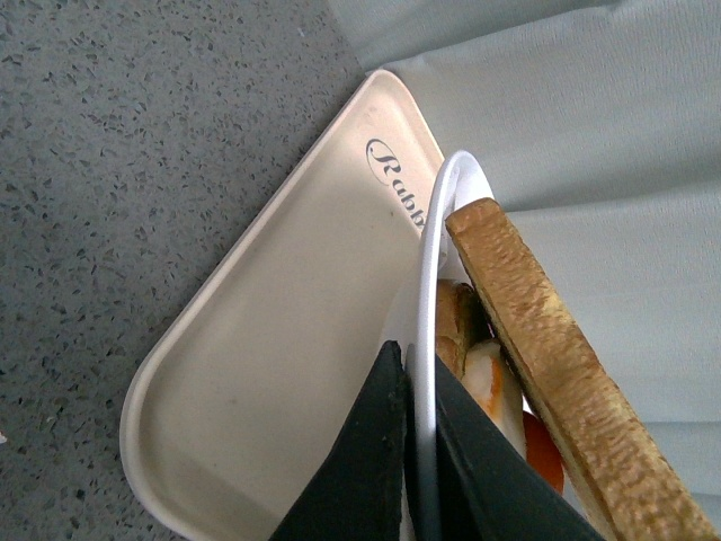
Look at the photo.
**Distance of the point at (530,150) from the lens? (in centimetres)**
~29.1 cm

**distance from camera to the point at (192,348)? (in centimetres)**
~14.3 cm

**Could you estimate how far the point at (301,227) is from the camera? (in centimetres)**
~20.4 cm

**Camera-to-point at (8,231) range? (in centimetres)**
~11.3 cm

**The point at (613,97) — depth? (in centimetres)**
~24.5 cm

